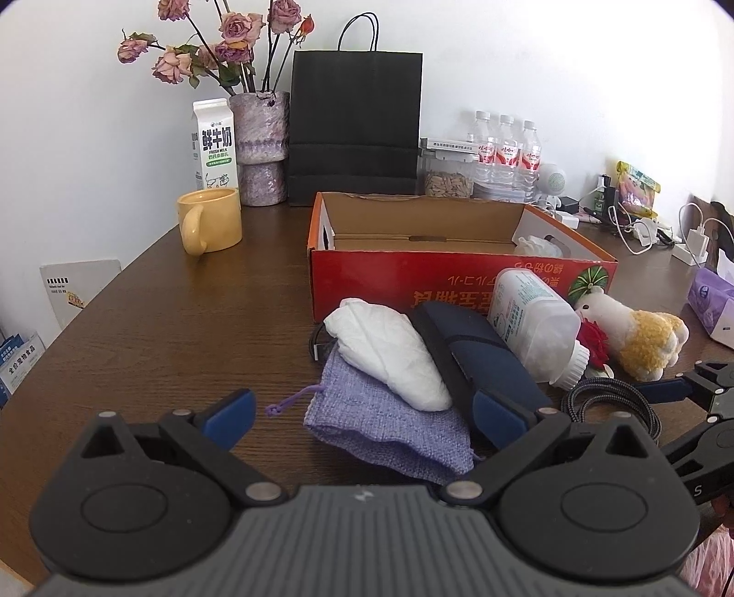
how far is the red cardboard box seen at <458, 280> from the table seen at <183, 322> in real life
0.264m
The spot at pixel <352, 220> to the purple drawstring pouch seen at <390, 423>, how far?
0.369m
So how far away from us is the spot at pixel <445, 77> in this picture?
0.637m
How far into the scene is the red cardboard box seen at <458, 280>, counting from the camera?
0.293m
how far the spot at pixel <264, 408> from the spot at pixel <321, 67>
0.618m
